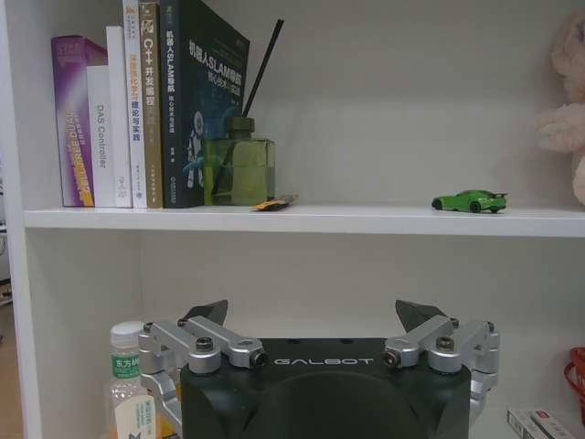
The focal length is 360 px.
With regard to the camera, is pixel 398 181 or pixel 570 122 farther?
pixel 398 181

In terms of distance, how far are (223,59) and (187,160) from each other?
178mm

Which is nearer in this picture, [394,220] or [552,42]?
[394,220]

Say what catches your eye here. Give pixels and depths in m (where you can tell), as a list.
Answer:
- car (469, 201): 0.392 m
- green glass bottle (239, 165)
- books (151, 105): 0.414 m

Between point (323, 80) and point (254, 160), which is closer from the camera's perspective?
point (254, 160)

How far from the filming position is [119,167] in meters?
0.427

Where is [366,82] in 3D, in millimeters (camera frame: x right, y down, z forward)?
(115, -223, 565)

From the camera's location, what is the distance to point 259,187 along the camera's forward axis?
46.9cm

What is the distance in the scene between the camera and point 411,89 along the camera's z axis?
0.559 m

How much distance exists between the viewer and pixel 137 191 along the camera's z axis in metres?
0.428

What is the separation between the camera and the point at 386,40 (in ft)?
1.816

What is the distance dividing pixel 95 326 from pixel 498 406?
2.160 ft

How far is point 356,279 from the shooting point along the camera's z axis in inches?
23.87

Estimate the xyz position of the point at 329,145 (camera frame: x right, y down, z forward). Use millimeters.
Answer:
(59, -127, 583)

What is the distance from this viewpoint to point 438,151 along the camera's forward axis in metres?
0.567

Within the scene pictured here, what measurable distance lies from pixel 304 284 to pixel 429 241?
0.716ft

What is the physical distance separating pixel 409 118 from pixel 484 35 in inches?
6.43

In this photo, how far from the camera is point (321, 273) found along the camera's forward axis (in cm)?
61.1
